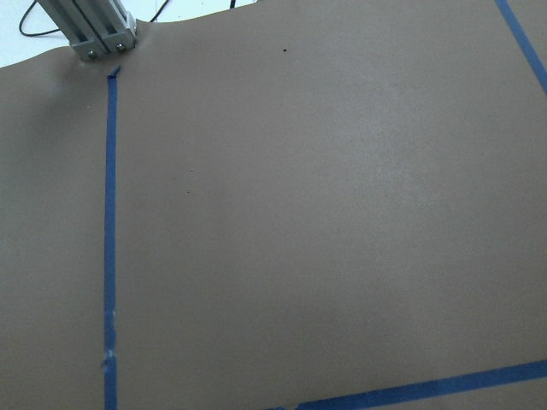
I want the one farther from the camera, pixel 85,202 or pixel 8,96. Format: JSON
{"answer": "pixel 8,96"}
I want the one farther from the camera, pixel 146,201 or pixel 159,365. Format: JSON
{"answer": "pixel 146,201"}
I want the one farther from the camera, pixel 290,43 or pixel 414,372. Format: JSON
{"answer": "pixel 290,43"}
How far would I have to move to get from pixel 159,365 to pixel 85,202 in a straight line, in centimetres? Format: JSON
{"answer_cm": 16.6}
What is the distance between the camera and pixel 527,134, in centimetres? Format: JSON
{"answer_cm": 32.5}
